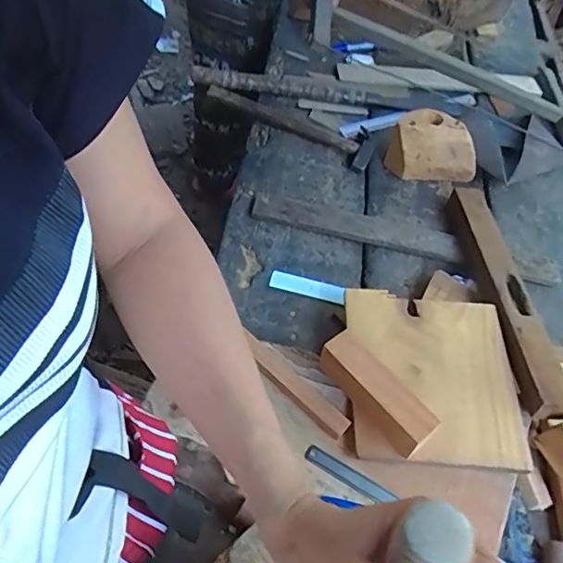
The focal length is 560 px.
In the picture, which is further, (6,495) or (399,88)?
(399,88)

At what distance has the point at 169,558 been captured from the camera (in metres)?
0.60

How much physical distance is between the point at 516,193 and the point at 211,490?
705 millimetres

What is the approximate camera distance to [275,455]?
0.31 m

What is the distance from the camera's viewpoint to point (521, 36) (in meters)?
1.25

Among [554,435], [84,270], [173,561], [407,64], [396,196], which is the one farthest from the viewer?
[407,64]

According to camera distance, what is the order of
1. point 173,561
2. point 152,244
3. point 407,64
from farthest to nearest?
point 407,64 → point 173,561 → point 152,244

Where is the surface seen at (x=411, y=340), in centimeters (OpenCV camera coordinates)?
(17.3, 7.8, 74.4)

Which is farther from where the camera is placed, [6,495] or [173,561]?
[173,561]

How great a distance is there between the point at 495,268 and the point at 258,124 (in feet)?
1.63

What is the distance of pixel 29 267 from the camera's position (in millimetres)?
199

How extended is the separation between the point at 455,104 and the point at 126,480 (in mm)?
941

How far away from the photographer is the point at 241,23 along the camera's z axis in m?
1.23

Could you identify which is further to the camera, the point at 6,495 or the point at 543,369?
the point at 543,369

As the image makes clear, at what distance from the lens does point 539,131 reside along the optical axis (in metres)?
1.08

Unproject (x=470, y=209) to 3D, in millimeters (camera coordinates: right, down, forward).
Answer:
(309, -117, 910)

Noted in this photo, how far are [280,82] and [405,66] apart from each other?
9.77 inches

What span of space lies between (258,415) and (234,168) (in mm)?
1443

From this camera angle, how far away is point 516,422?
68.2 cm

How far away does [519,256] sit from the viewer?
2.960ft

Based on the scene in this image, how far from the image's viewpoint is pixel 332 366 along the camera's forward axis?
0.68 meters

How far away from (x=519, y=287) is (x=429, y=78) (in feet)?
1.57

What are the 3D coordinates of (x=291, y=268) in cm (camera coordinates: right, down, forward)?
(1.5, -2.1, 86.0)
